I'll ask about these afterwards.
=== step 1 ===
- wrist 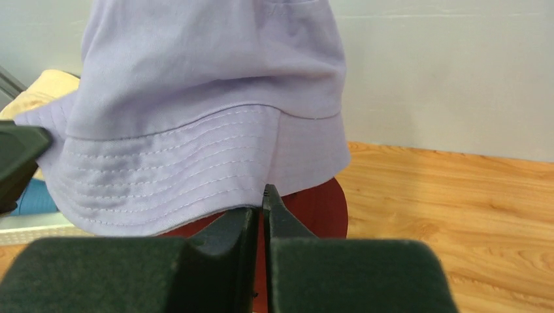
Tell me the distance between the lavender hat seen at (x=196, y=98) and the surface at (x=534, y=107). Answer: 42.6 centimeters.
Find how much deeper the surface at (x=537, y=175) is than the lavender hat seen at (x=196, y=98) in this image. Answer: 27.5 centimeters.
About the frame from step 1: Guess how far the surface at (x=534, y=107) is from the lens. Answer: 35.2 centimeters.
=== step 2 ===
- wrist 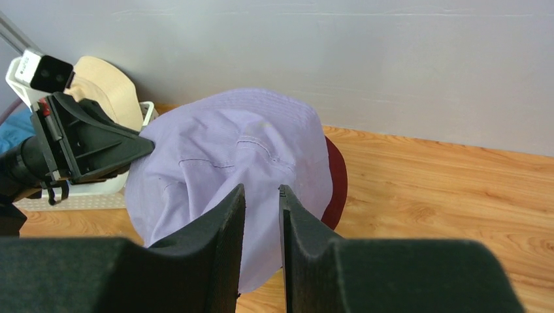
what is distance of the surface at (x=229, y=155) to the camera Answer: 23.0 centimeters.
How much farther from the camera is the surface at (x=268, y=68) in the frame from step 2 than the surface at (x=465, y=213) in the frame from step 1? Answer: 8.3 centimeters.
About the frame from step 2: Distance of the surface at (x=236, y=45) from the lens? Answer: 46.2 centimeters.
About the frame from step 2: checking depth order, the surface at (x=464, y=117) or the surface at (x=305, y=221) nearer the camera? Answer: The surface at (x=305, y=221).
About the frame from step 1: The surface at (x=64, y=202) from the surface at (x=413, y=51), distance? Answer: 36.5 centimeters.
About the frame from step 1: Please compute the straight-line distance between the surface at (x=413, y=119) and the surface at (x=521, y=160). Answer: 18.3 centimeters.
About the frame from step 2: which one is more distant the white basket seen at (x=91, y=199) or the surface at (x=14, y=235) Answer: The white basket seen at (x=91, y=199).
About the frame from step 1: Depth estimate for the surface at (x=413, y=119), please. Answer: 42.3 centimeters.
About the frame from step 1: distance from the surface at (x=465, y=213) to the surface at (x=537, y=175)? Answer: 12.7 centimeters.
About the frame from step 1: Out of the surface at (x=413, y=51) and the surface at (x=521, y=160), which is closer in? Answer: The surface at (x=413, y=51).
